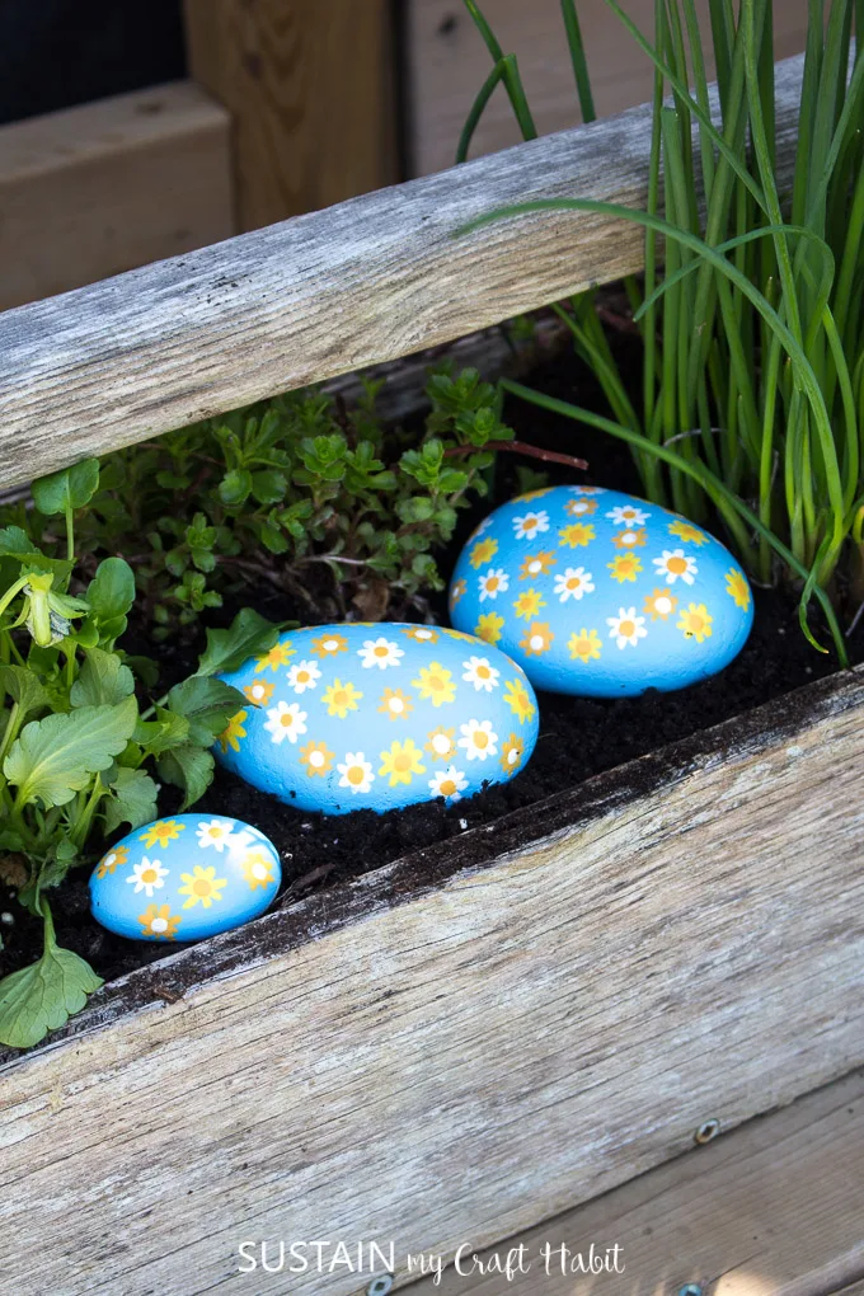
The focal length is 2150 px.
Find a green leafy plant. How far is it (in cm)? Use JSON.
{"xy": [294, 502], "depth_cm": 73.6}
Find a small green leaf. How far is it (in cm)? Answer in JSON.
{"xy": [238, 643], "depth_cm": 66.6}
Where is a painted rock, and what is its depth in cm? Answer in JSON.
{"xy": [379, 718], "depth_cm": 65.3}
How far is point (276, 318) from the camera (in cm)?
65.3
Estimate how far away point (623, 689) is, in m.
0.70
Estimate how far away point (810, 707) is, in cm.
68.1
